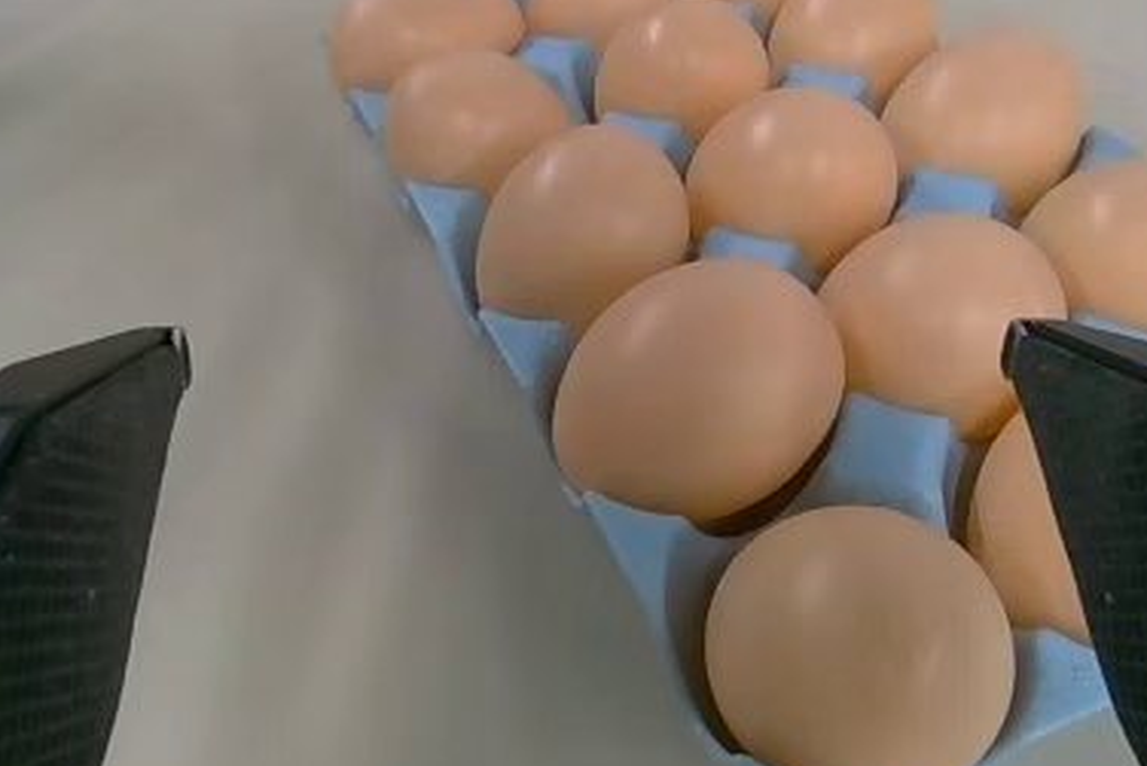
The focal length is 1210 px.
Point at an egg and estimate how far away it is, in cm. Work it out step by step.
Pixel: (858, 639)
Endpoints: (711, 601), (1009, 700)
Span in pixels = √((1009 - 711)² + (700 - 601)²) = 314 px
Real span ≈ 4.1 cm
Depth = focal length × real span / span in pixels = 1210 × 4.1 / 314 = 15.8 cm
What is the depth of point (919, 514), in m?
0.18
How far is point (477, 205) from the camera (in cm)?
25.5
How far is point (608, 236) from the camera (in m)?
0.23
